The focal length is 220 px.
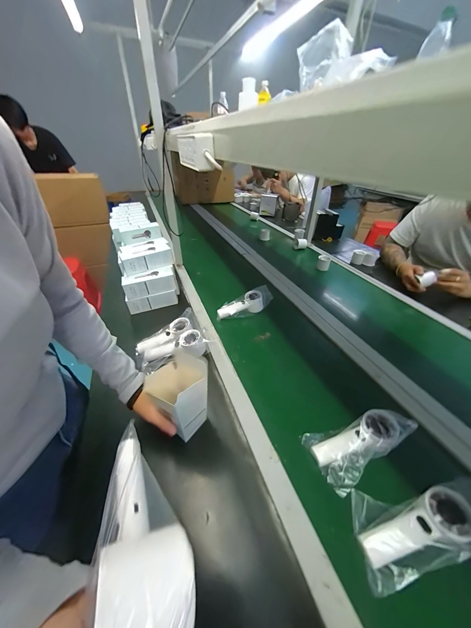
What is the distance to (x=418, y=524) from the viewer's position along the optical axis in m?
0.32

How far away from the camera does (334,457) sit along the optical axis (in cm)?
39.9

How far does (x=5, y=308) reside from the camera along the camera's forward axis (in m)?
0.20

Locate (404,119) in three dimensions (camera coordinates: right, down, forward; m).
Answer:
(0.093, -0.107, 0.122)

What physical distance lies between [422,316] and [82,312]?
1.01 m

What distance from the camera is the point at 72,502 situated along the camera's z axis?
14.88 inches

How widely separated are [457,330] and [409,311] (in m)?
0.15

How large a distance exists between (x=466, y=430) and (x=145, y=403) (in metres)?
0.65

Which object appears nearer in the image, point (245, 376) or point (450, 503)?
point (450, 503)

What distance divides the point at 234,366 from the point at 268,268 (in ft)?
1.98

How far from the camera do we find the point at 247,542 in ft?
1.10

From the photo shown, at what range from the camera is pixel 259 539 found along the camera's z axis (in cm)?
33.5

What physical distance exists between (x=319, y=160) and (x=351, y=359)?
0.55 meters

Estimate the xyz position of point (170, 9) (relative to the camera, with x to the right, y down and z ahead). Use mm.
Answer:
(-460, -2136, 1562)

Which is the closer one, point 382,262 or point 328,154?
point 328,154

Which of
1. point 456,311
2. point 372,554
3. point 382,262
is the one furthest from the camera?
point 382,262

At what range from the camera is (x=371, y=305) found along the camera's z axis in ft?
3.05

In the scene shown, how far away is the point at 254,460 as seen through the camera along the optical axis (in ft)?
1.36

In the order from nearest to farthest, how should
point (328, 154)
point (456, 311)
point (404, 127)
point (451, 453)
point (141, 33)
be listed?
point (404, 127)
point (328, 154)
point (451, 453)
point (141, 33)
point (456, 311)

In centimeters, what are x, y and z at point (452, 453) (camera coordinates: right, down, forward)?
(41.5, 26.6, 42.6)

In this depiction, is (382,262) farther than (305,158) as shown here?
Yes

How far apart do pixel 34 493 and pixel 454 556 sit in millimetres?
610

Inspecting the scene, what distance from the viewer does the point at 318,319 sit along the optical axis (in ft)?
2.48
